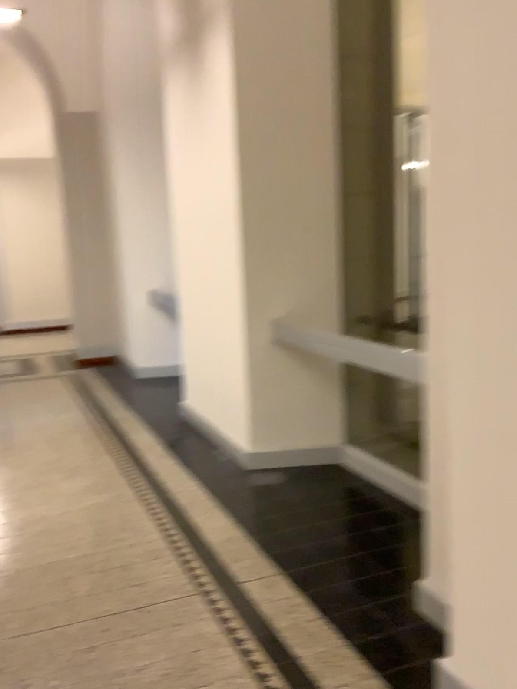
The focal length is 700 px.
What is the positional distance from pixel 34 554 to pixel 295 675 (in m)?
1.59

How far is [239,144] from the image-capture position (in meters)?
4.18

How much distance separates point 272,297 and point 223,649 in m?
2.32

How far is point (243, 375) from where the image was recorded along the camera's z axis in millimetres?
4413

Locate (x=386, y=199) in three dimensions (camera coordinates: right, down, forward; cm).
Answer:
(79, -89, 435)

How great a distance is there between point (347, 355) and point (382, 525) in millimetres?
867

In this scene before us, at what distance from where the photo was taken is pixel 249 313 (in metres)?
4.33

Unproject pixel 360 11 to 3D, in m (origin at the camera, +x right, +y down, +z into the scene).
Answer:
(0.59, -1.93, 4.11)

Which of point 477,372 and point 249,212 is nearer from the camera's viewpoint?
point 477,372

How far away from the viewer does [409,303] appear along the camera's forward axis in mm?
4079

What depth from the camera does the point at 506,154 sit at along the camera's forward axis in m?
1.74

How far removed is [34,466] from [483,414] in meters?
3.49

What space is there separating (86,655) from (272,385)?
224 cm

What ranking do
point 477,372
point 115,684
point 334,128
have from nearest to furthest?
point 477,372, point 115,684, point 334,128

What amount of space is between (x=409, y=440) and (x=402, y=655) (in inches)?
83.8

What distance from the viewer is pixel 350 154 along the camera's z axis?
426cm

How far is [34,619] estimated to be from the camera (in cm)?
275

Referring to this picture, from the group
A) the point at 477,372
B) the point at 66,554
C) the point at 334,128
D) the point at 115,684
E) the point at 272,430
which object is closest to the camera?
the point at 477,372

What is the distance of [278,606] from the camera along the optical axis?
108 inches

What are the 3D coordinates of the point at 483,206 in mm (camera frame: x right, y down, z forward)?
(587, -359, 1831)

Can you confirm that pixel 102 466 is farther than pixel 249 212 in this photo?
Yes

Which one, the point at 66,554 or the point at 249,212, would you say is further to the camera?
the point at 249,212

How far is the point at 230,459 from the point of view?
4.60 metres
